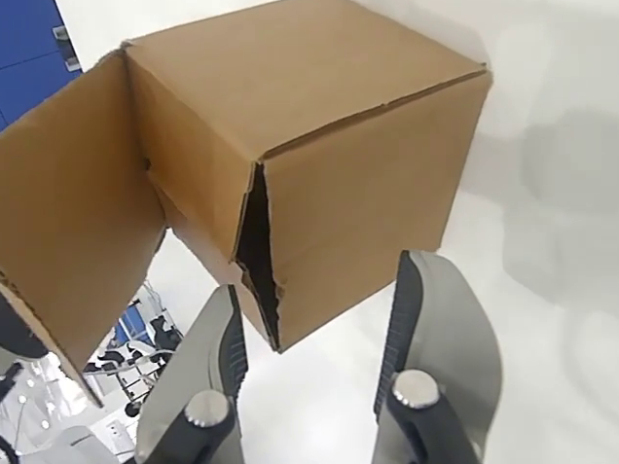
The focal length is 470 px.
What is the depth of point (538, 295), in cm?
16.2
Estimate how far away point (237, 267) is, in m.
0.129
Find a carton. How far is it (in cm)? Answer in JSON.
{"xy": [298, 137], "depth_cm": 10.5}
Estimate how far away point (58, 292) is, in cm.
14.0
